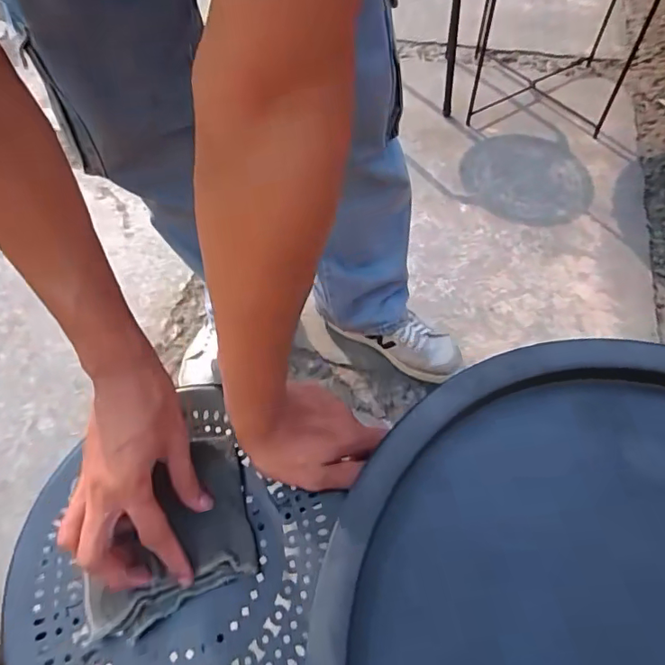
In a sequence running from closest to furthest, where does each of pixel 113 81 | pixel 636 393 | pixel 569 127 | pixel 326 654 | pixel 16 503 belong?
1. pixel 326 654
2. pixel 636 393
3. pixel 113 81
4. pixel 16 503
5. pixel 569 127

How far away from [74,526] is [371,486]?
0.22 meters

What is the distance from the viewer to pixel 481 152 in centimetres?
123.4

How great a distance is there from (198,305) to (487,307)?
1.949 ft

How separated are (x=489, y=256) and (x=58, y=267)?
3.006 feet

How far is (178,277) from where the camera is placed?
3.685 feet

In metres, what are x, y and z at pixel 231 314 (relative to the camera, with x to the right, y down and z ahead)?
(-0.067, -0.015, 0.333)

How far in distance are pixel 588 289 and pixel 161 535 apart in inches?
36.99

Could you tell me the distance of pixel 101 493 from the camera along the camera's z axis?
15.41 inches

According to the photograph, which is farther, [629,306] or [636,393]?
[629,306]

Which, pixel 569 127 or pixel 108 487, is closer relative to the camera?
pixel 108 487

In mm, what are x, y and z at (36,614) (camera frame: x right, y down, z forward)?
(-231, 214, 426)

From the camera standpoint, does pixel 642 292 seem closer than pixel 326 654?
No

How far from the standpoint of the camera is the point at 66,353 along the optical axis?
102.8 centimetres

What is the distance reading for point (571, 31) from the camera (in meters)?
1.56

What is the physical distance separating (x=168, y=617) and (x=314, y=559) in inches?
4.69

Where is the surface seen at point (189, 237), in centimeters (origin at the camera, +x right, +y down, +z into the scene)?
(-22.7, -15.6, 78.6)

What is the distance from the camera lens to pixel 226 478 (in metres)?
0.46

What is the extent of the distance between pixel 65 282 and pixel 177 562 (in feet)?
0.74

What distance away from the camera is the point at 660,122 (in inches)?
49.45

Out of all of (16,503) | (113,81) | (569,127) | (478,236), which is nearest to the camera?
(113,81)

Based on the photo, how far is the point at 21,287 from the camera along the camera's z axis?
3.597ft

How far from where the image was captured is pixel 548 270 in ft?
3.53
